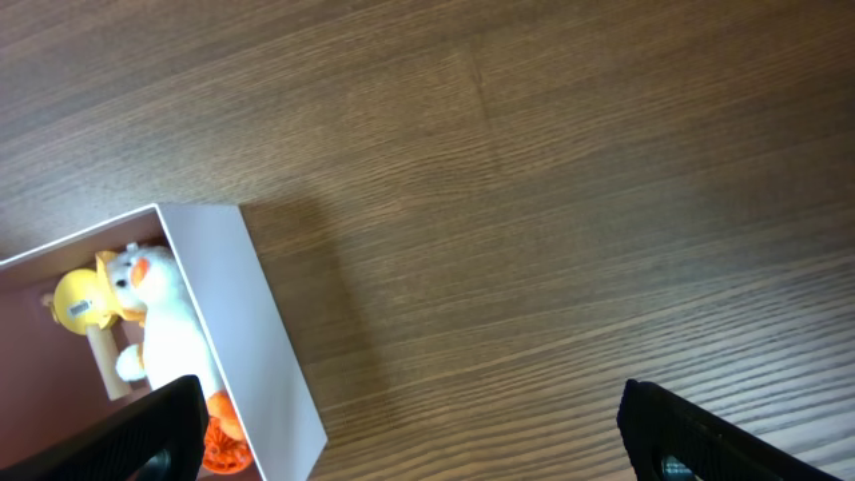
What's the left-right and up-down distance between where the gripper is pointing and the box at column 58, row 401? Round it.
Answer:
Left by 29 cm and down by 18 cm.
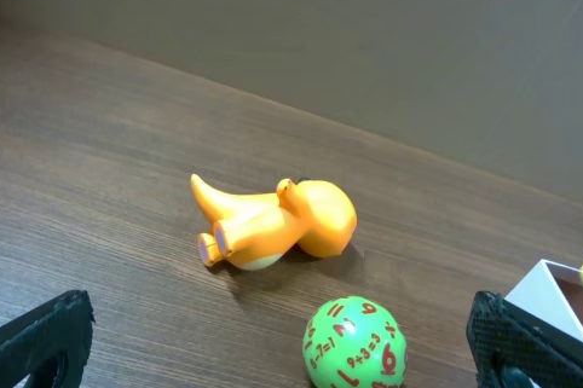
What's the left-right and up-down distance between where the gripper is pointing and the green ball? Round it.
Answer:
Right by 4 cm and down by 12 cm.
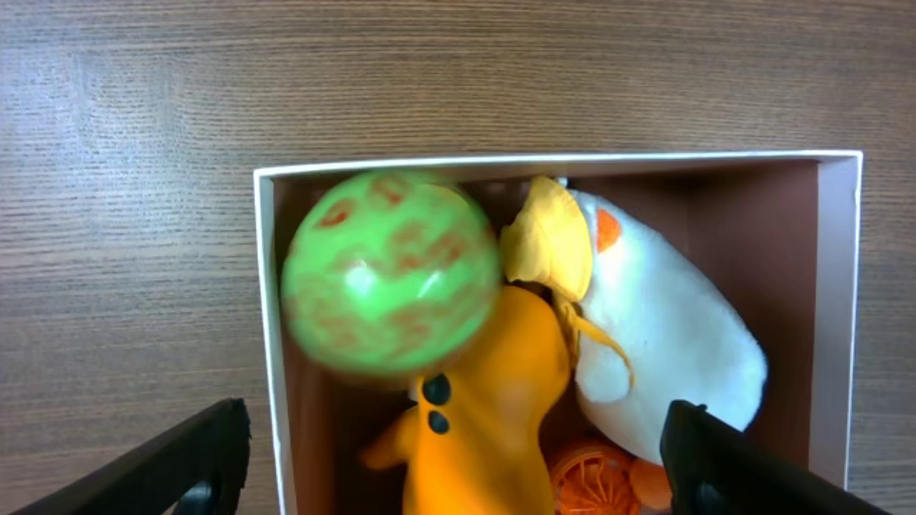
What's the left-right and up-down distance between where the gripper is pointing and the green ball? Round it.
Answer:
Left by 2 cm and up by 1 cm.
